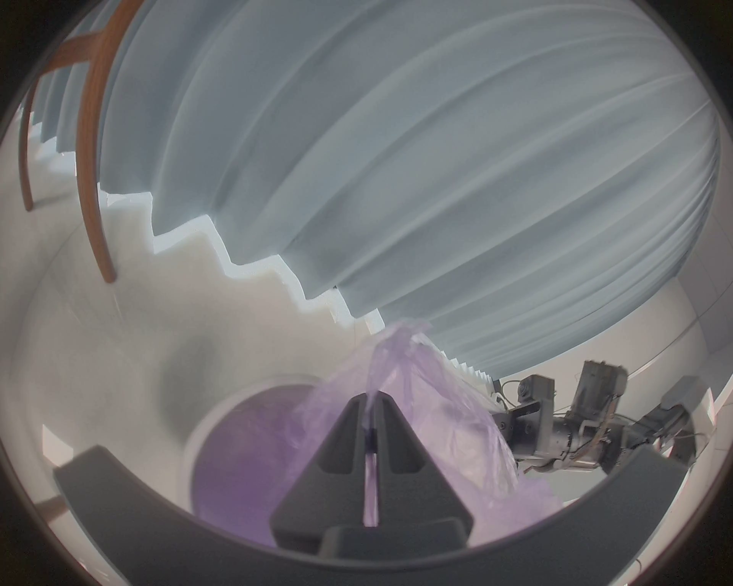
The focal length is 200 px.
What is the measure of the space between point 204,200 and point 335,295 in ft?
1.420

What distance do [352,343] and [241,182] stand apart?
1.702ft

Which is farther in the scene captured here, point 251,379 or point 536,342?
point 536,342

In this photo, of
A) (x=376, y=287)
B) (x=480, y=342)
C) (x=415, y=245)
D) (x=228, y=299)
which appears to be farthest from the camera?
(x=480, y=342)

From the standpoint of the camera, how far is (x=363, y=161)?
32.1cm

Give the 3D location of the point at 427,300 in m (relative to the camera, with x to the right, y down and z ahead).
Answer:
(0.200, 0.023, 0.631)

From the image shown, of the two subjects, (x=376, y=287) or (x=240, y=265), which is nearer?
(x=240, y=265)

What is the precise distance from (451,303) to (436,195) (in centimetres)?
38.9

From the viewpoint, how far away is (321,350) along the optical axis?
0.513 m

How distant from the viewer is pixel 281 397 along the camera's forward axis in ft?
0.620

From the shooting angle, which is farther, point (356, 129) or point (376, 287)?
point (376, 287)

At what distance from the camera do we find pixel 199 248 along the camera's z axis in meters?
0.362

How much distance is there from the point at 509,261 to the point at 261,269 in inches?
26.48

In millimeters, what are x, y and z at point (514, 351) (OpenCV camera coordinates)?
(1018, 397, 1130)

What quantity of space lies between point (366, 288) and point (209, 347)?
414mm

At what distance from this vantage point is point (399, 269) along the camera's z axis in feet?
1.664

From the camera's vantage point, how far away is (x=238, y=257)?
389 millimetres

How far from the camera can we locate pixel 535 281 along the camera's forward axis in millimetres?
558

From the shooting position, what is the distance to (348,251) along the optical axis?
42.6 cm

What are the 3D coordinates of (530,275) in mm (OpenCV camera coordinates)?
(556, -62, 548)

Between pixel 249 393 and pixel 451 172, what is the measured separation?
40.5 centimetres

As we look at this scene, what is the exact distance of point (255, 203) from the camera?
31.5 centimetres

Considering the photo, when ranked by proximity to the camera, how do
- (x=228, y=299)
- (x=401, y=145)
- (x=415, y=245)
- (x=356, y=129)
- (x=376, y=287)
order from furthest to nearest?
(x=376, y=287)
(x=415, y=245)
(x=228, y=299)
(x=401, y=145)
(x=356, y=129)
